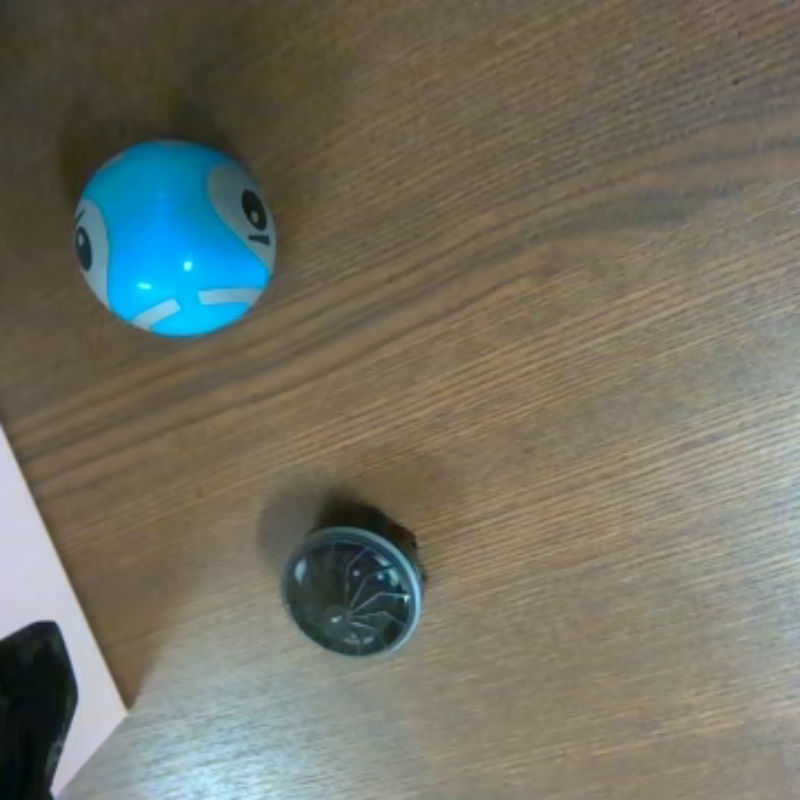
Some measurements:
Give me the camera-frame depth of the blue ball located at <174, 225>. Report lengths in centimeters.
About 20.5 cm.
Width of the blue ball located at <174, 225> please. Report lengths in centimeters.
About 5.8 cm.
